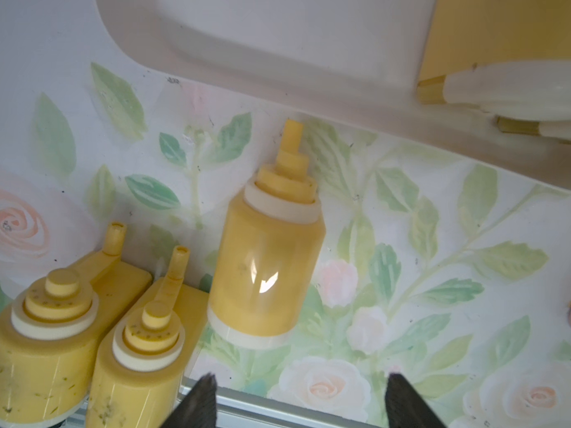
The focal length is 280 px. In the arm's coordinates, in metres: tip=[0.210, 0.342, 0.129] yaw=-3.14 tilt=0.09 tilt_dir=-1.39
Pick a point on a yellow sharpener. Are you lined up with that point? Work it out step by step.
Yellow sharpener: pixel (53, 324)
Spot straight below the gripper: (304, 306)
Error right in the picture ~ -0.127 m
Error up in the picture ~ -0.014 m
Picture right, in the arm's axes = (cos(yaw), sin(yaw)) = (cos(-3.14), sin(-3.14)) = (-1.000, -0.002)
Picture up, in the arm's axes = (-sin(yaw), cos(yaw)) = (0.002, -1.000)
Move = error right * picture right + error up * picture up = -0.127 * (-1.000, -0.002) + (-0.014) * (0.002, -1.000) = (0.127, 0.014) m
New position = tip + move = (0.210, 0.342) + (0.127, 0.014) = (0.337, 0.356) m
Distance to move = sqrt(0.127**2 + 0.014**2) = 0.128 m
Lined up (within 0.02 m)? 0.128 >= 0.02, so no
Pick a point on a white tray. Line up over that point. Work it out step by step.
White tray: pixel (312, 40)
Spot straight below the gripper: (304, 306)
Error right in the picture ~ 0.003 m
Error up in the picture ~ 0.117 m
Picture right, in the arm's axes = (cos(yaw), sin(yaw)) = (cos(-3.14), sin(-3.14)) = (-1.000, -0.002)
Picture up, in the arm's axes = (-sin(yaw), cos(yaw)) = (0.002, -1.000)
Move = error right * picture right + error up * picture up = 0.003 * (-1.000, -0.002) + 0.117 * (0.002, -1.000) = (-0.003, -0.117) m
New position = tip + move = (0.210, 0.342) + (-0.003, -0.117) = (0.207, 0.225) m
Distance to move = sqrt((-0.003)**2 + (-0.117)**2) = 0.117 m
Lined up before moving (within 0.02 m)? 0.117 >= 0.02, so no
